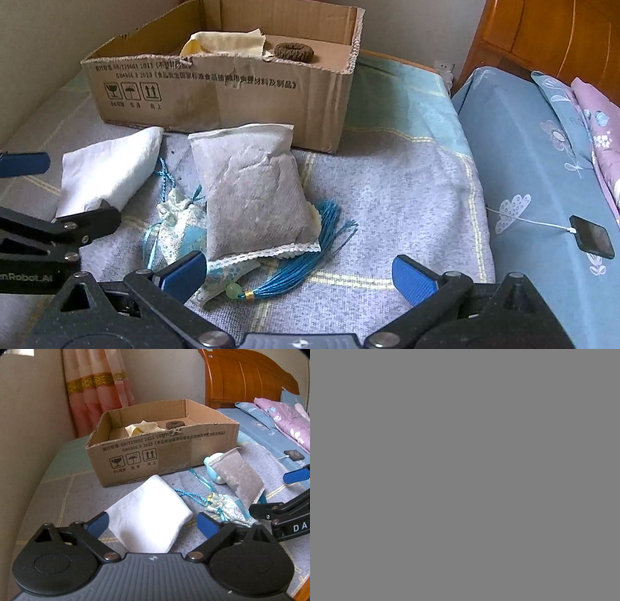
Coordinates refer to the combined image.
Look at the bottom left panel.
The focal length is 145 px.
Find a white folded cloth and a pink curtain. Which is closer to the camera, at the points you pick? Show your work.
White folded cloth: pixel (149, 515), depth ≈ 16.8 cm
Pink curtain: pixel (96, 386), depth ≈ 53.6 cm
Depths: 16.8 < 53.6
Closer to the camera: white folded cloth
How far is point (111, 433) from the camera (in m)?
0.38
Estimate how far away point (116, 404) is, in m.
0.64
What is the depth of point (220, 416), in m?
0.26
